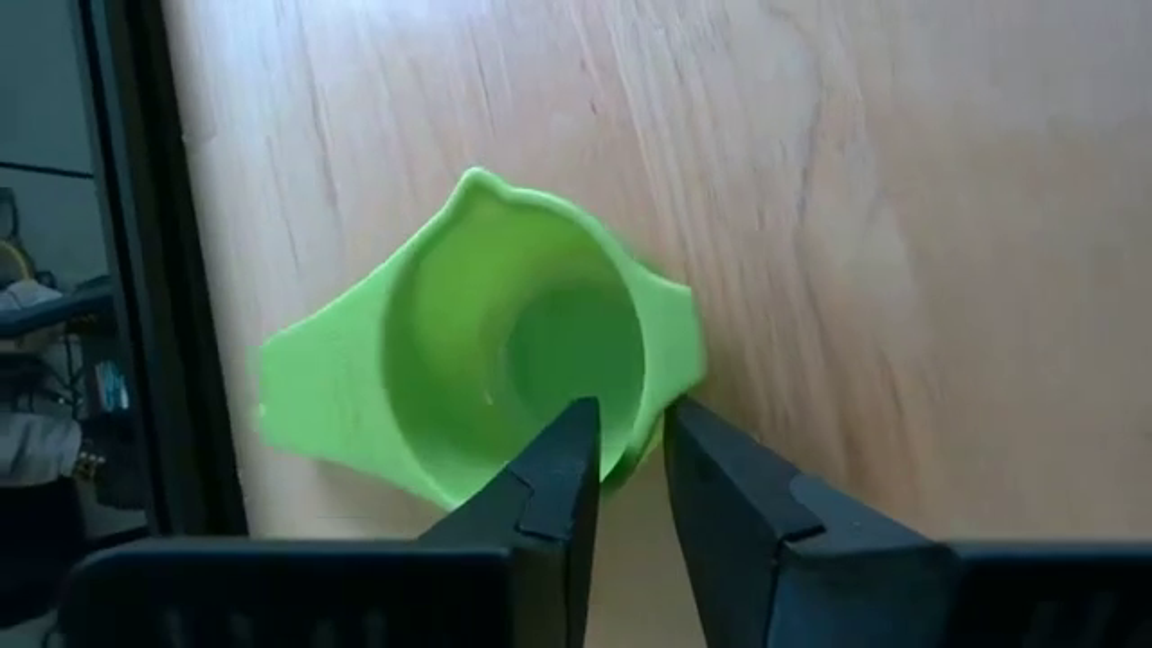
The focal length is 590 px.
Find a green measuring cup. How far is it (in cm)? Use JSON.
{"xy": [486, 342], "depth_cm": 12.5}
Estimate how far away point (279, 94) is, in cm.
17.8
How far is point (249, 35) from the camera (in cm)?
18.4
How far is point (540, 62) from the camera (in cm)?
14.2
